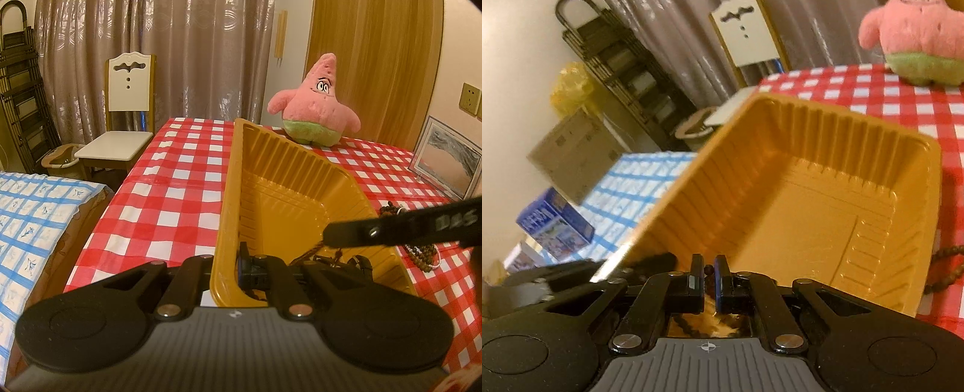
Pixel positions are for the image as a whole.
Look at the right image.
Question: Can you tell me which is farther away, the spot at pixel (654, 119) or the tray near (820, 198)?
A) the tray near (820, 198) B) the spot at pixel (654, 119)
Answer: B)

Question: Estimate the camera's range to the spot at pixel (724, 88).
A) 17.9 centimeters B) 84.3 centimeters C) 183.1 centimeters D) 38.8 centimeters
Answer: C)

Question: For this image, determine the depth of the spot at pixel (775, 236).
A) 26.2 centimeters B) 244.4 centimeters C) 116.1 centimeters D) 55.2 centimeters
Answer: A)

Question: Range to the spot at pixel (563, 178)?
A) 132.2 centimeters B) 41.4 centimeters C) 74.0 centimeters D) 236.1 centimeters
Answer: A)

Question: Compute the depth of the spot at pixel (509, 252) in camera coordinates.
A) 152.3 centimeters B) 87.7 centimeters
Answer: A)

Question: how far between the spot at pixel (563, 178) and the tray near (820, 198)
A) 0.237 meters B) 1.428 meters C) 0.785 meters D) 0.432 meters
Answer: B)

